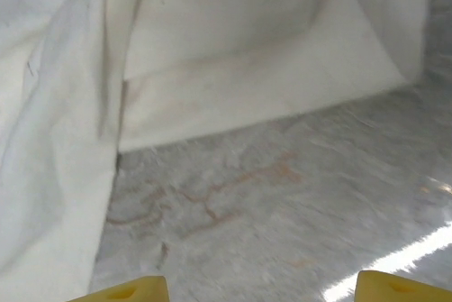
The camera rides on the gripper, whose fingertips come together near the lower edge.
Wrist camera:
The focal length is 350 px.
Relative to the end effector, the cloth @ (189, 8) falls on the left.
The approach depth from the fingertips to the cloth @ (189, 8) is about 10 centimetres.
